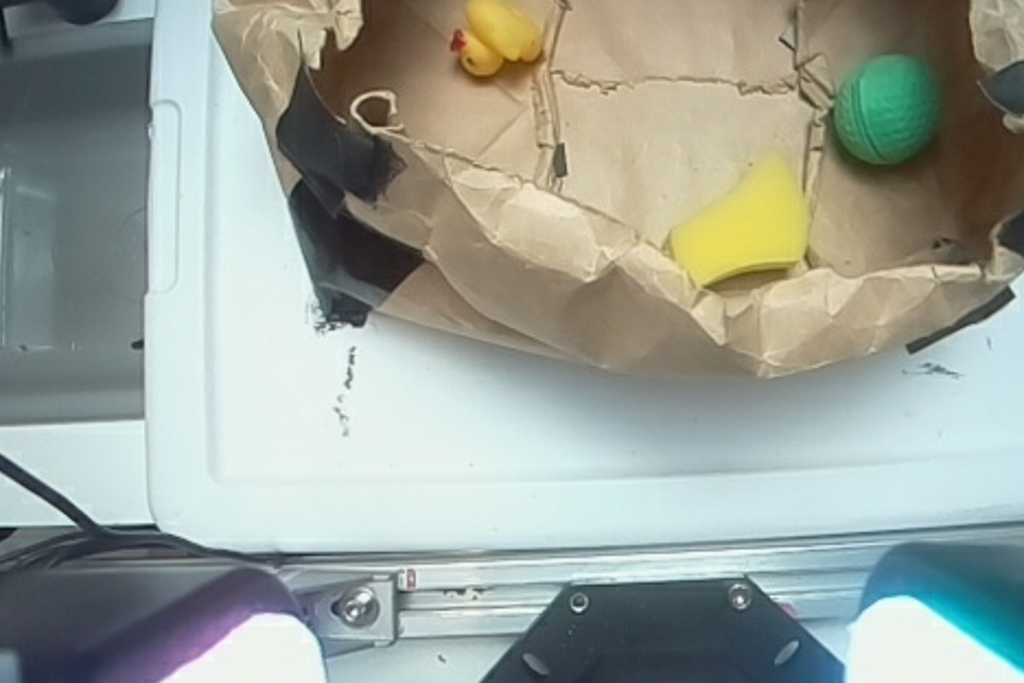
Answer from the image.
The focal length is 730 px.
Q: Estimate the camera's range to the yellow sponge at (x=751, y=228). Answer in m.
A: 0.27 m
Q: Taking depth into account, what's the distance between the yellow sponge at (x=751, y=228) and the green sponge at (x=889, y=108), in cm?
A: 7 cm
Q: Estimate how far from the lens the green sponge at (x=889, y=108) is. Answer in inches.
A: 10 in
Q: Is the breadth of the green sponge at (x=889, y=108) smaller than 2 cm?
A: no
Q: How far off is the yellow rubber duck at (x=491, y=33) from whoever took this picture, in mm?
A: 287 mm
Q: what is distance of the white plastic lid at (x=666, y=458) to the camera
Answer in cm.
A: 29 cm
